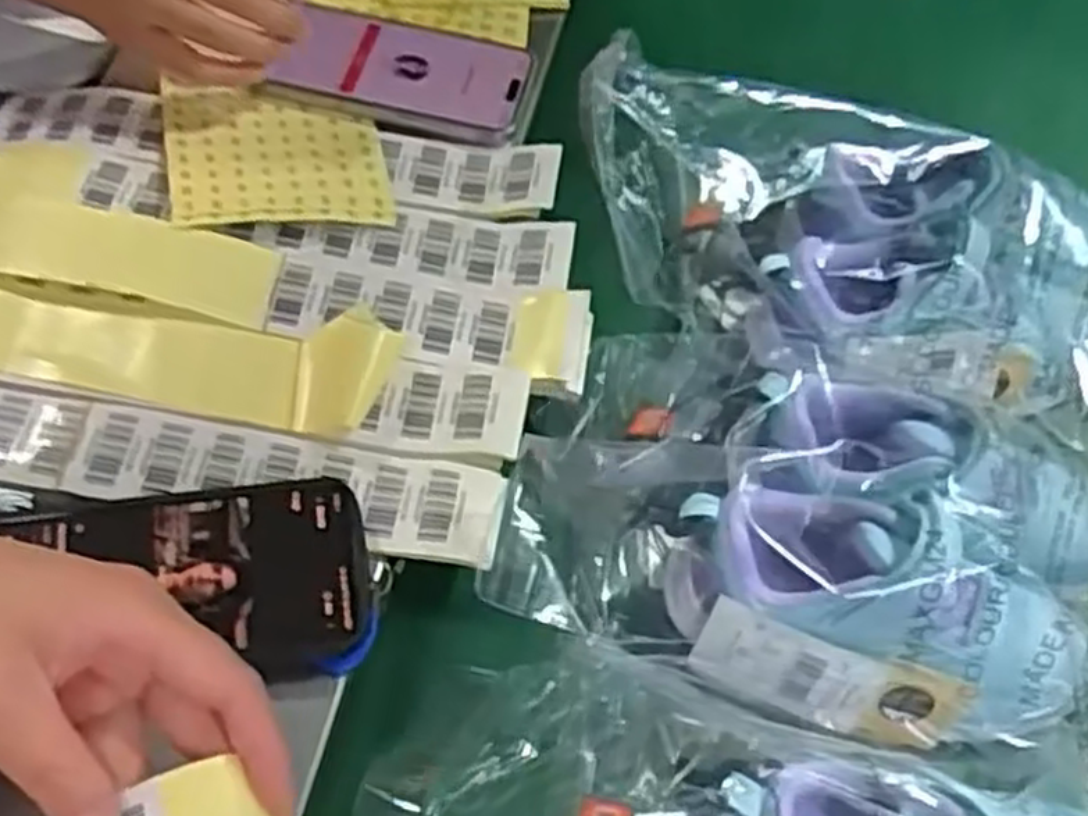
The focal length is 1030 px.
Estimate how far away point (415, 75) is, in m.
0.602
